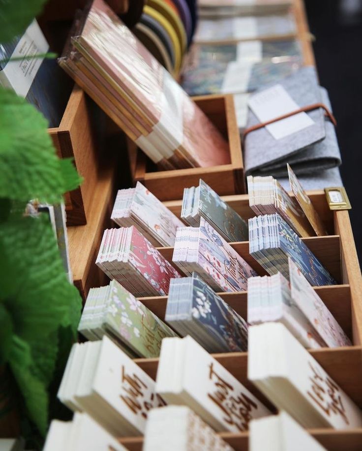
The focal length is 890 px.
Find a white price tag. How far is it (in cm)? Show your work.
Location: (277, 108)
Edges: (255, 94), (302, 129)
Size in the image = sqrt((302 - 255)^2 + (129 - 94)^2) = 59 px
Actual size: about 7.3 cm
Depth = focal length * actual size / size in the image = 890 * 7.3 / 59 = 110.1 cm
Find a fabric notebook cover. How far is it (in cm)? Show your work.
Location: (294, 141)
Edges: (254, 174), (316, 72)
Size in the image = sqrt((316 - 254)^2 + (174 - 72)^2) = 119 px
Actual size: about 14.1 cm
Depth = focal length * actual size / size in the image = 890 * 14.1 / 119 = 105.5 cm
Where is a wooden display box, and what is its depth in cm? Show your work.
Location: (80, 150)
Edges: (75, 86), (81, 224)
Size in the image = sqrt((81 - 75)^2 + (224 - 86)^2) = 138 px
Actual size: about 14.3 cm
Depth = focal length * actual size / size in the image = 890 * 14.3 / 138 = 92.2 cm
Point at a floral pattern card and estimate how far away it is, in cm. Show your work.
Location: (124, 322)
Edges: (86, 301), (160, 342)
Size in the image = sqrt((160 - 86)^2 + (342 - 301)^2) = 85 px
Actual size: about 7.5 cm
Depth = focal length * actual size / size in the image = 890 * 7.5 / 85 = 78.5 cm
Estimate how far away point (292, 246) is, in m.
0.833
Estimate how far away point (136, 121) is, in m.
0.955
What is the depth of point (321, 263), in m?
0.891
